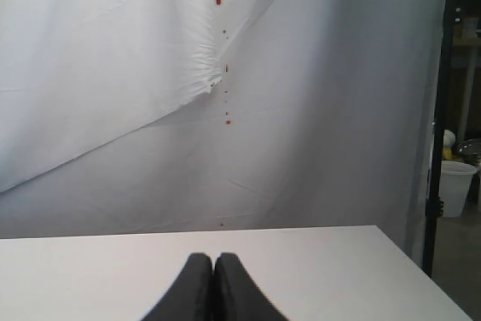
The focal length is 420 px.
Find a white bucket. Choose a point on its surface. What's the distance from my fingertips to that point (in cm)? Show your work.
Where the fingertips would meet: at (213, 305), depth ≈ 12.0 cm
White bucket: at (455, 181), depth ≈ 240.5 cm
Forward = object depth - fingertip depth = 240.5 - 12.0 = 228.5 cm
Right of the fingertips ≈ 140.5 cm
Down from the fingertips ≈ -7.0 cm
Straight-line distance = sqrt(forward^2 + right^2 + down^2) = sqrt(228.5^2 + 140.5^2 + (-7.0)^2) = 268.3 cm
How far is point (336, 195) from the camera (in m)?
1.014
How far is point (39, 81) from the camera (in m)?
0.883
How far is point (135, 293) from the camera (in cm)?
54.0
